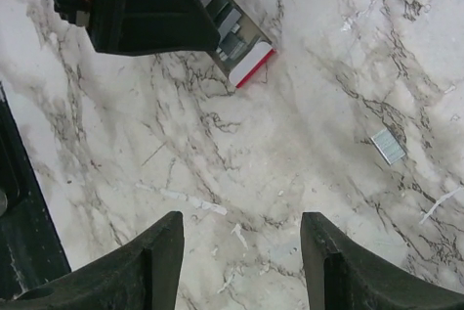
end effector approach distance the marble (centimeters):
12.7
the marble left/right from fingers (centimeters; use signs: + is right):
11.1
